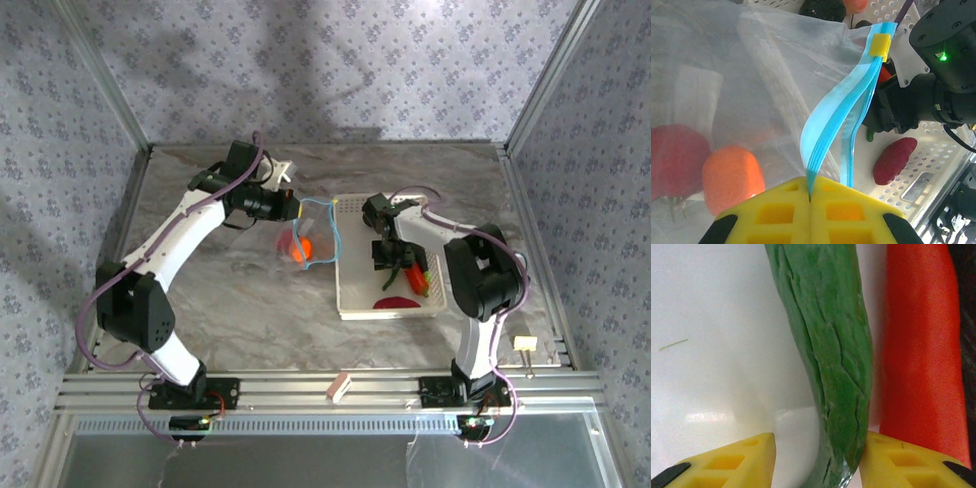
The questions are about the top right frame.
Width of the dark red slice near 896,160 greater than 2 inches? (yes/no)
No.
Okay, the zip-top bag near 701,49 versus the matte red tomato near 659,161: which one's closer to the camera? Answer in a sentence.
It looks like the matte red tomato is nearer.
